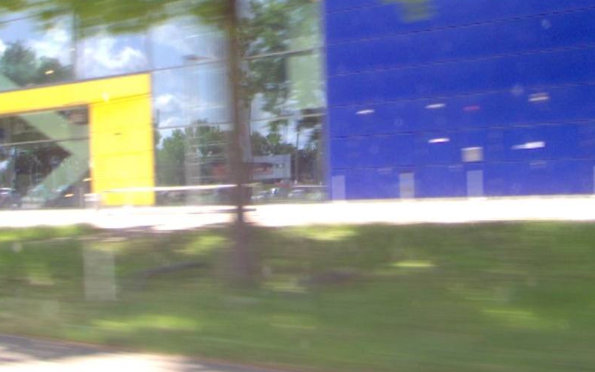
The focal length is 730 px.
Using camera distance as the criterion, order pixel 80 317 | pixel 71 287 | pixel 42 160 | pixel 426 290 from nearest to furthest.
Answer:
pixel 80 317
pixel 426 290
pixel 71 287
pixel 42 160

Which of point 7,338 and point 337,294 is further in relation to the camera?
point 337,294

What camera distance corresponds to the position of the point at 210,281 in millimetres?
9870

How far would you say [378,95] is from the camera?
80.7 ft

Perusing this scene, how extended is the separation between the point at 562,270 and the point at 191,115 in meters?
11.7

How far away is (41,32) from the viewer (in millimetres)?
10173

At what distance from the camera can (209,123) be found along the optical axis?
27.6 meters

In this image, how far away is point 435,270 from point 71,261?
210 inches

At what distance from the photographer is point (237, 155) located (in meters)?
8.57

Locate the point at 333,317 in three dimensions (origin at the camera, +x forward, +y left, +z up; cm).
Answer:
(728, -34, -125)

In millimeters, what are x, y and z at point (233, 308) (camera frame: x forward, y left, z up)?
(7515, 672, -1209)

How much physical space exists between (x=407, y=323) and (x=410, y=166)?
1788cm

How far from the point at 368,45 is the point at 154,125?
29.8ft

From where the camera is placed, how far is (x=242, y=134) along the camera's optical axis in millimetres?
8571

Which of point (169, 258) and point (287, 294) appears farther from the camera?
point (169, 258)

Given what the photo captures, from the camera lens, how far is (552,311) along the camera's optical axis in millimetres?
7397

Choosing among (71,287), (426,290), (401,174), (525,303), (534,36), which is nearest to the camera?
(525,303)

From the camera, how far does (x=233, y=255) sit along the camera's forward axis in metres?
8.56

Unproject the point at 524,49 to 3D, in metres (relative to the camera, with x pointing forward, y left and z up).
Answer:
(22.62, -6.74, 3.91)

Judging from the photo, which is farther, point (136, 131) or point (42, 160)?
point (42, 160)

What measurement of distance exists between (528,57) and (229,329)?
18235 mm

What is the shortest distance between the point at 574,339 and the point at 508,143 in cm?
1750

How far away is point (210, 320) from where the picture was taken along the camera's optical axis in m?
6.99
